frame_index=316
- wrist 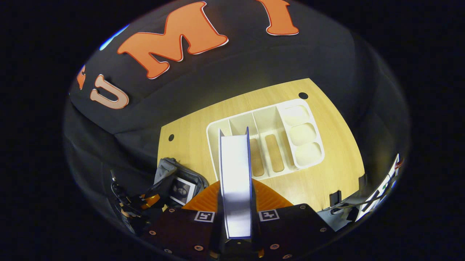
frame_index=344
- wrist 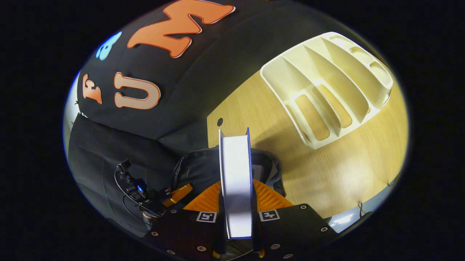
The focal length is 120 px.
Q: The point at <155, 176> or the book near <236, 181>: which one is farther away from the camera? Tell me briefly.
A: Probably the point at <155, 176>.
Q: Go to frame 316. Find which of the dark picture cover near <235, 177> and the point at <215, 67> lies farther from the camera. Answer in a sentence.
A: It's the point at <215, 67>.
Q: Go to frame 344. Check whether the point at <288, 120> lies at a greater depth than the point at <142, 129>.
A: no
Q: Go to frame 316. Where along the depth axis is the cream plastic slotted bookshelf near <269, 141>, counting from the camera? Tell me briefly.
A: Estimated at 480 mm.
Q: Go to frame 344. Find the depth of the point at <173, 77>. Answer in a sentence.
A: It's about 436 mm away.
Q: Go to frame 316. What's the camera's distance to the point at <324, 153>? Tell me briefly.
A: Approximately 253 mm.
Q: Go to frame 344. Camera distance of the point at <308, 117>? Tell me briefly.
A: 308 mm or so.
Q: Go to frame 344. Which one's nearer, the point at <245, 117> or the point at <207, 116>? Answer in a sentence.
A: Pretty sure it's the point at <245, 117>.
